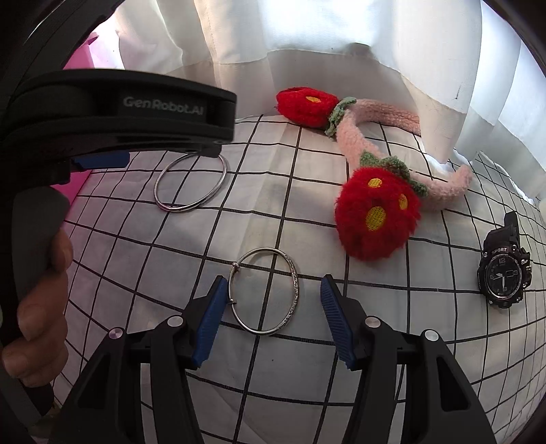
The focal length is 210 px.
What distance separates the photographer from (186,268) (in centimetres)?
13.4

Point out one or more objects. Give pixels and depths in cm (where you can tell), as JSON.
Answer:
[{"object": "strawberry headband", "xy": [375, 212], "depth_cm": 10.9}, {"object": "clasp bangle", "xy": [264, 292]}]

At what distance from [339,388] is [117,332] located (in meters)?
0.118

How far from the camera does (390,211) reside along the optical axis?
10.7 cm

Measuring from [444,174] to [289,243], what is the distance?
0.192 meters

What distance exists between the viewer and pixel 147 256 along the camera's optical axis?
140 mm

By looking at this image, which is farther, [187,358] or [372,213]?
[372,213]

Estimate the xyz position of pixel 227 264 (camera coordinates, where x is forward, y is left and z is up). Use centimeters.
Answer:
(13.5, 3.1, -2.0)

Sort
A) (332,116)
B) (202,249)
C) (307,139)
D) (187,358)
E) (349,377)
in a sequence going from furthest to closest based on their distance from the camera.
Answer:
(307,139), (332,116), (202,249), (349,377), (187,358)

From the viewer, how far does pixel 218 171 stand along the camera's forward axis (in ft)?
0.576

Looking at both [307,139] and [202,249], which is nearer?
[202,249]

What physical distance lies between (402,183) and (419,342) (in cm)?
9.9

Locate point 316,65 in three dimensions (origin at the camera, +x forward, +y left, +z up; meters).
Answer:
(0.193, -0.052, 0.208)

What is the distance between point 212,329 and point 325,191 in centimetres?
12.6

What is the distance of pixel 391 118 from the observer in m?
0.196

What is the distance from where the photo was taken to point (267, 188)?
0.163 meters

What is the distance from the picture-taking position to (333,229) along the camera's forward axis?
0.471ft

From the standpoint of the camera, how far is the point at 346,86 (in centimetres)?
21.1
